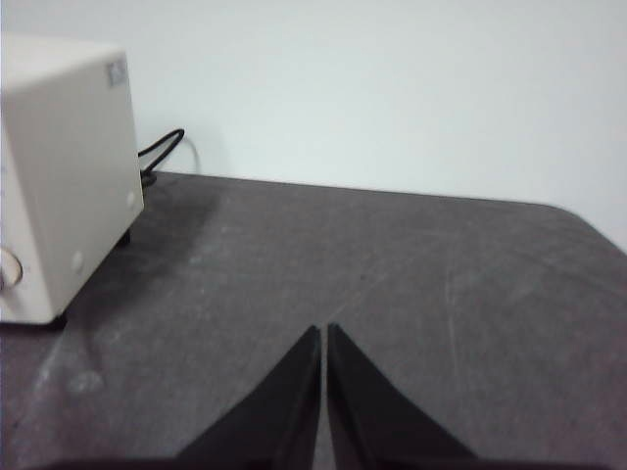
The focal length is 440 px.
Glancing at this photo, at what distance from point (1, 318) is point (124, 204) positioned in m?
0.160

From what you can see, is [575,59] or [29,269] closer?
[29,269]

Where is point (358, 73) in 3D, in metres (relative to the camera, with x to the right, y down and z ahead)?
(0.054, -0.235, 0.649)

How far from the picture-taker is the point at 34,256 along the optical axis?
30.8 cm

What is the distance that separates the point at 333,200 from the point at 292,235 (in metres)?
0.143

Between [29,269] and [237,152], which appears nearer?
[29,269]

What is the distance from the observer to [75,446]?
0.273 metres

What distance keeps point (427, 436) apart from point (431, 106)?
656 millimetres

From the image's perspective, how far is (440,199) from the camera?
0.729 metres

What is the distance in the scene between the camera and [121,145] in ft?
1.427

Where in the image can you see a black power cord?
(167, 154)

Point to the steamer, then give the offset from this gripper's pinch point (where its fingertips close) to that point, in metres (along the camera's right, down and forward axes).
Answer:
[58, 176], offset (-0.195, -0.072, 0.204)

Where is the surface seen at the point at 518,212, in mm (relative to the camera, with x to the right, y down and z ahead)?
(314, -33, 705)

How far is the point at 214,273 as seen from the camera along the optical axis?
0.463m

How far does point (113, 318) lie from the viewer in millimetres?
384

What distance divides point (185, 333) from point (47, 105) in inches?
7.91

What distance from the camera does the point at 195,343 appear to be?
367mm

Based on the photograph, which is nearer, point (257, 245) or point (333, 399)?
point (333, 399)

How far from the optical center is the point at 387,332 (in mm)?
401
